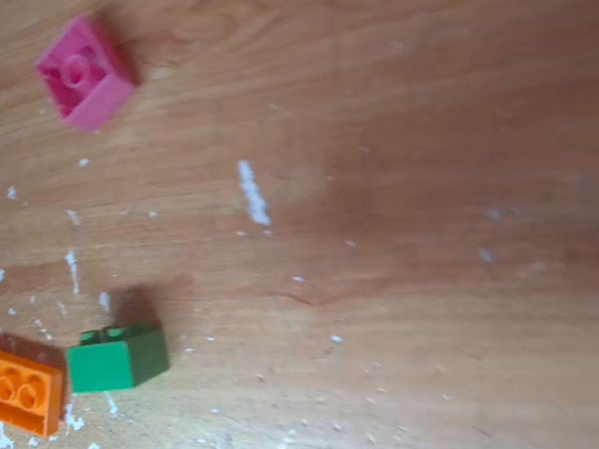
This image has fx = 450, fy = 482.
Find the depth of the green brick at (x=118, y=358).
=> 17.2 cm
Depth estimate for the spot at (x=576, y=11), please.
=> 17.7 cm
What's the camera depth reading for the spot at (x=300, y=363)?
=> 18.9 cm
